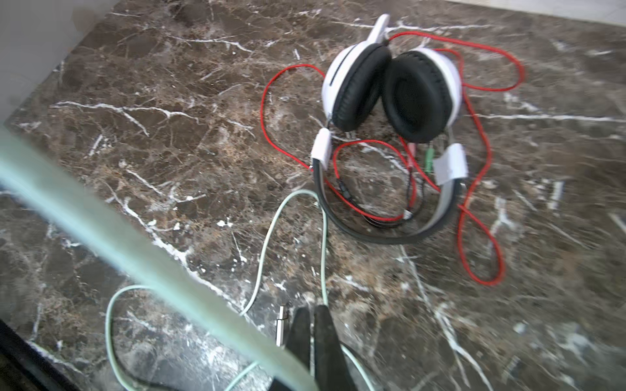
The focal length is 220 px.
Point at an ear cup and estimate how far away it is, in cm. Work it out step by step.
Location: (416, 94)
Edges: (400, 55), (431, 139)
Size in the image = sqrt((431 - 400)^2 + (139 - 55)^2) = 90 px
Real size ≈ 9.4 cm
Distance from the camera = focal length * real size / size in the image = 220 * 9.4 / 90 = 23.0 cm
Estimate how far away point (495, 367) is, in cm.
21.3
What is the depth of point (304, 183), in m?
0.300
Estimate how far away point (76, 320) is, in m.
0.273
